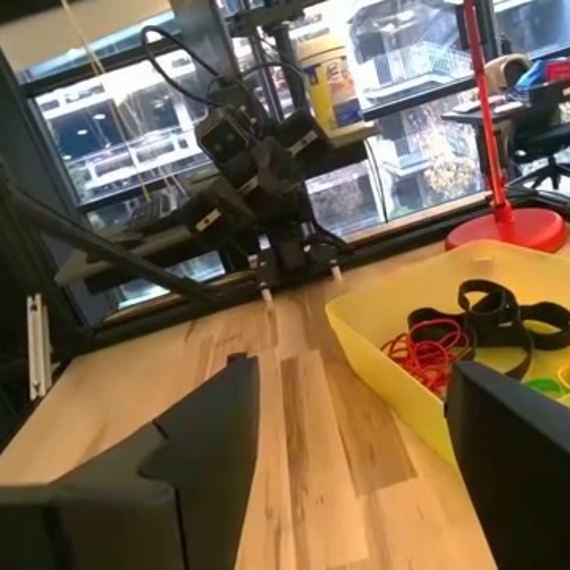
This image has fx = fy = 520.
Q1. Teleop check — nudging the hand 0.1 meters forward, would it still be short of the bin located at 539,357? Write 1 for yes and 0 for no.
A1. 1

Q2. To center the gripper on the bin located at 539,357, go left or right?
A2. right

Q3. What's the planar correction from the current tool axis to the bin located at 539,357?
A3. 0.172 meters right and 0.142 meters down

